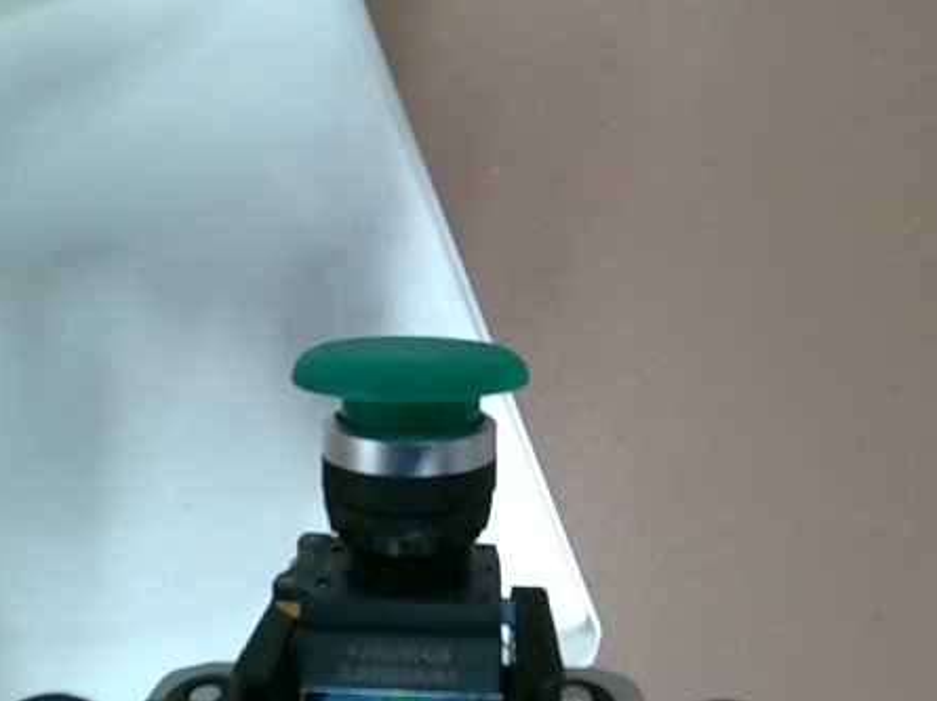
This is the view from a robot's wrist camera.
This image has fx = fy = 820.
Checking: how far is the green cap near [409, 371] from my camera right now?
About 134 mm.

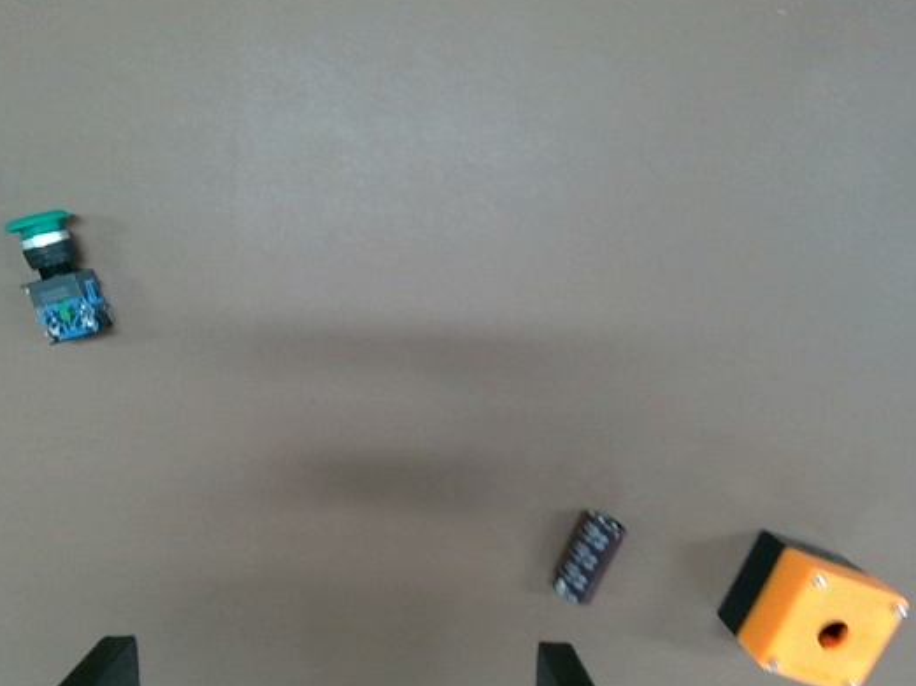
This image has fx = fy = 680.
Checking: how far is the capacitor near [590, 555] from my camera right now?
About 475 mm.

